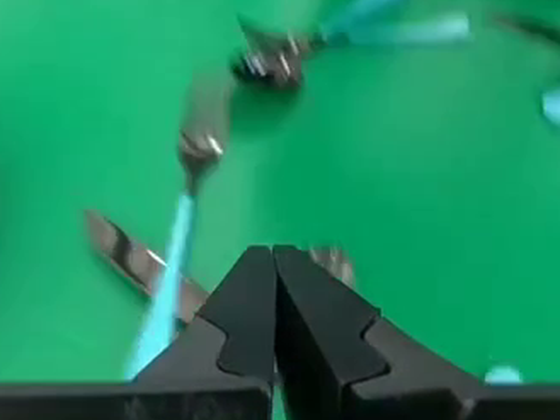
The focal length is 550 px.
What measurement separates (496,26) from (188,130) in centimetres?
25.4

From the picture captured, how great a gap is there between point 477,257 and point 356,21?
0.649ft

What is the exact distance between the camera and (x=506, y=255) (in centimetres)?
31.5

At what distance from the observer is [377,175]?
0.33 metres

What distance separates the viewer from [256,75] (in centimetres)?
35.1

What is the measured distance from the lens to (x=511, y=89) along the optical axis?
391 millimetres

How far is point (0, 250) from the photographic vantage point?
0.27m

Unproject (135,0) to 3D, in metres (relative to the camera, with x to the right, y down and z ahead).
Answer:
(-0.107, -0.155, 0.392)

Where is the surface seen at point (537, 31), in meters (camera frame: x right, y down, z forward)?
(0.193, -0.135, 0.428)

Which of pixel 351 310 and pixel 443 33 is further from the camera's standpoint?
pixel 443 33

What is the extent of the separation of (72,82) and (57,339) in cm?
17.0

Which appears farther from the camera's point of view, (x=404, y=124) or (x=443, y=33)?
(x=443, y=33)

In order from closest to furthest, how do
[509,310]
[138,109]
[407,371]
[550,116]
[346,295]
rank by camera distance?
[407,371] → [346,295] → [509,310] → [138,109] → [550,116]

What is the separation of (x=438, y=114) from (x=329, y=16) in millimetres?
113

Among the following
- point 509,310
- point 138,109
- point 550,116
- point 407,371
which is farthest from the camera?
point 550,116

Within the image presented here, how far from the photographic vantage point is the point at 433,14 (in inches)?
16.74

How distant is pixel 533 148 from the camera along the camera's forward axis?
0.36 meters

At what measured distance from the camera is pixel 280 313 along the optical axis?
3.42 inches

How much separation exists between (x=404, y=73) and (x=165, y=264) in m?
0.22

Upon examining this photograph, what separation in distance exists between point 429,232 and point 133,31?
23.8cm

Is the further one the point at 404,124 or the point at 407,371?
the point at 404,124

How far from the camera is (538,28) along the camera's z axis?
0.43m

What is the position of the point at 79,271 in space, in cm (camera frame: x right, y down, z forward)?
(-10.2, 3.1, 27.4)
